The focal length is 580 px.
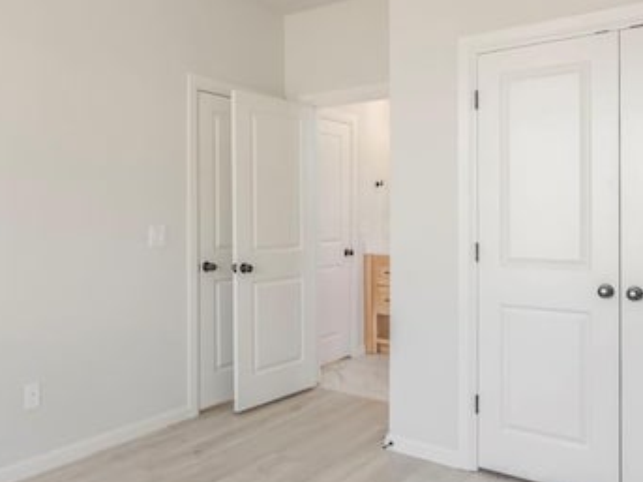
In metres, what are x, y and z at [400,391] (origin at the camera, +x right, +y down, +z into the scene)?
(0.41, 0.79, 3.13)

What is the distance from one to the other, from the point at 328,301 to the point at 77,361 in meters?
2.42

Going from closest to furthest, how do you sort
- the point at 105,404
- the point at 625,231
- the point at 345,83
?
the point at 625,231 < the point at 105,404 < the point at 345,83

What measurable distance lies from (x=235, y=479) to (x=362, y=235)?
2.96 metres

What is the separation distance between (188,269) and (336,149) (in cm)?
192

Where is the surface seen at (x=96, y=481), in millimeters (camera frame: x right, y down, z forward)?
(-1064, 1128, 2722)

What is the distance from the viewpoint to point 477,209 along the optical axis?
9.44ft

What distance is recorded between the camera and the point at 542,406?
276 cm

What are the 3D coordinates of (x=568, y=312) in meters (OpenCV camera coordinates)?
(1.10, 0.31, 2.68)

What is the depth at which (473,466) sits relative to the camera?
292 cm

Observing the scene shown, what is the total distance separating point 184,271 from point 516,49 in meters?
2.20

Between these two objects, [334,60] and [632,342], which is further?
[334,60]

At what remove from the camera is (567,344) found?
269 cm

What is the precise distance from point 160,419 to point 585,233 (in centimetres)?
249

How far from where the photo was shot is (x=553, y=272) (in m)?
2.70

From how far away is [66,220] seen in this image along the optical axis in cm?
288

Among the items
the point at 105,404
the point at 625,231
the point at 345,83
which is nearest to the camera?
the point at 625,231

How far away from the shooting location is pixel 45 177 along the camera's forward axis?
278 cm

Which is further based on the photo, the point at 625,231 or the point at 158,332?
the point at 158,332

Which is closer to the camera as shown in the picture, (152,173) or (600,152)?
(600,152)

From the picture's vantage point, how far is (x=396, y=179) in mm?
3084

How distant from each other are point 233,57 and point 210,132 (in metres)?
0.58

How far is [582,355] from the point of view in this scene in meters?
2.66
